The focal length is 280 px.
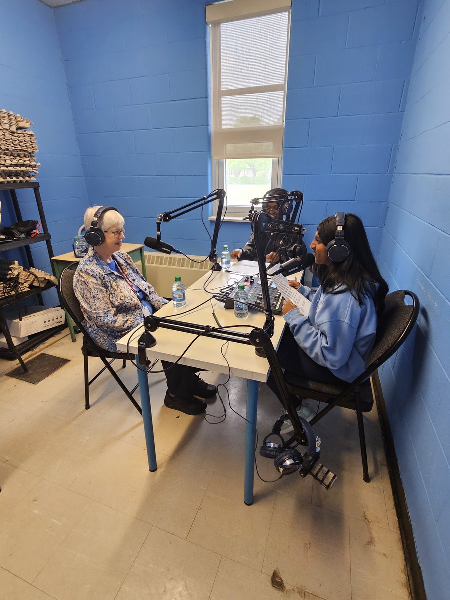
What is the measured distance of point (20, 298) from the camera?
226 cm

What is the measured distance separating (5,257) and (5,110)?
1177mm

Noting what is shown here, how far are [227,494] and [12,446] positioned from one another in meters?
1.22

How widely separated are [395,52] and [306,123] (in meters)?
0.69

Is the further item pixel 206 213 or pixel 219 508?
pixel 206 213

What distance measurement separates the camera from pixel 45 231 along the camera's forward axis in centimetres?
252

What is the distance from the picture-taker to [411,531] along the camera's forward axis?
112cm

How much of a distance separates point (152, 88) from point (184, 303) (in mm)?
2332

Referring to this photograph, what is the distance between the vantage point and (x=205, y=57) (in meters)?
2.41

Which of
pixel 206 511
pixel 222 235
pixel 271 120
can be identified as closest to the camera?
pixel 206 511

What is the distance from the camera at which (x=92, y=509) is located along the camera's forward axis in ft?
4.20

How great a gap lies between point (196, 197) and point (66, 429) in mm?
2267

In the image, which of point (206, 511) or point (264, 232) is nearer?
point (264, 232)

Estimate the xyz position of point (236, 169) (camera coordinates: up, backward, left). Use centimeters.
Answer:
(127, -277, -11)

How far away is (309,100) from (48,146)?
2443 millimetres

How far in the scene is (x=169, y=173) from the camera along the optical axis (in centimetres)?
288

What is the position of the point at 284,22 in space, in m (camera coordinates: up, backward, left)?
(2.16, -2.21, -0.47)

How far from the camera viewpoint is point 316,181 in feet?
7.97

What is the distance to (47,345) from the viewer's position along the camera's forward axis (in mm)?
2570

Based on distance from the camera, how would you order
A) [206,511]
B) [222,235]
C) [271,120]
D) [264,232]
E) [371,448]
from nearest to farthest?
[264,232] < [206,511] < [371,448] < [271,120] < [222,235]

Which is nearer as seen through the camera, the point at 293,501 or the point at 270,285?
the point at 293,501

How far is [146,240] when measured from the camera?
1288 mm

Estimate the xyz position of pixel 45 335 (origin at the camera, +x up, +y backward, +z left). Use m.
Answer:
(-0.32, -2.59, 1.64)
